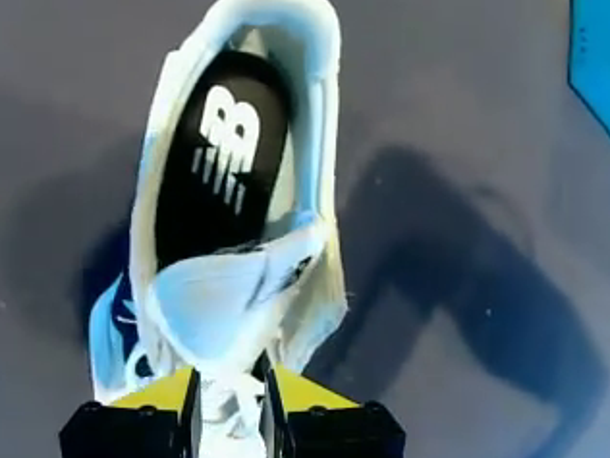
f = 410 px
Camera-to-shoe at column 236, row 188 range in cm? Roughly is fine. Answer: ~20 centimeters
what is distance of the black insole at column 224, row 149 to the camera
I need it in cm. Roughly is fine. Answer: ~19 centimeters
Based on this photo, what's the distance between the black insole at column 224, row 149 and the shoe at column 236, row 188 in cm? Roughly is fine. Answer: ~2 centimeters
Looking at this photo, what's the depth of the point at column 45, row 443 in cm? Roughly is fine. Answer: ~21 centimeters
